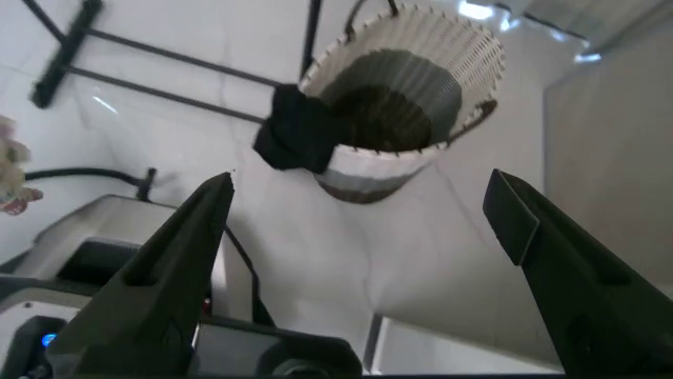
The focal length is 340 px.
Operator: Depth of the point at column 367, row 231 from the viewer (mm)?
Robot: 1064 millimetres.
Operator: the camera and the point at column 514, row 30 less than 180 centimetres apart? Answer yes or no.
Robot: Yes.
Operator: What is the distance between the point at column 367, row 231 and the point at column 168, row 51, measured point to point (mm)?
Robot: 855 millimetres.
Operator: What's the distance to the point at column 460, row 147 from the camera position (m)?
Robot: 1.200 metres.
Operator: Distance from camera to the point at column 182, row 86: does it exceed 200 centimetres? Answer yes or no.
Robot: No.
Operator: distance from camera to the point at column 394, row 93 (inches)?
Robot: 40.5 inches.
